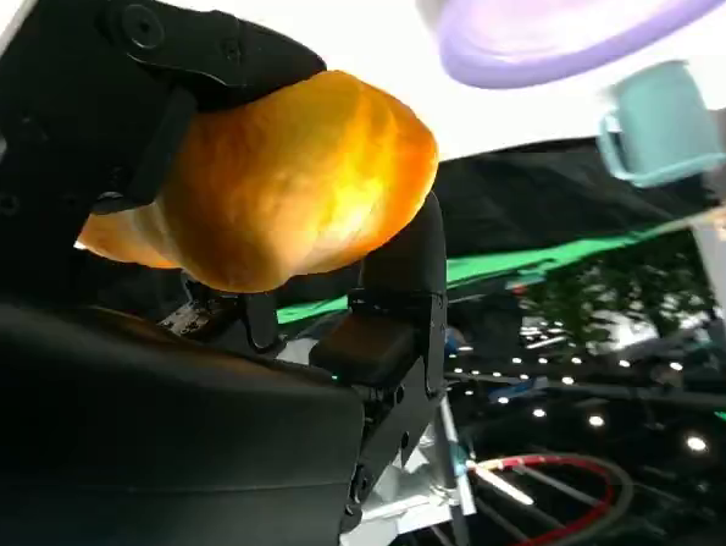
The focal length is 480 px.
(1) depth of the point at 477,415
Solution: Estimated at 528.7 centimetres.
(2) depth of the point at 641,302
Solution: Estimated at 388.1 centimetres.
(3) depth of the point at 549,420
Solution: Estimated at 490.8 centimetres.
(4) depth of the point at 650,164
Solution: Estimated at 43.9 centimetres.
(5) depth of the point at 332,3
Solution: Estimated at 22.9 centimetres.
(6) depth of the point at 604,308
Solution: Estimated at 394.6 centimetres.
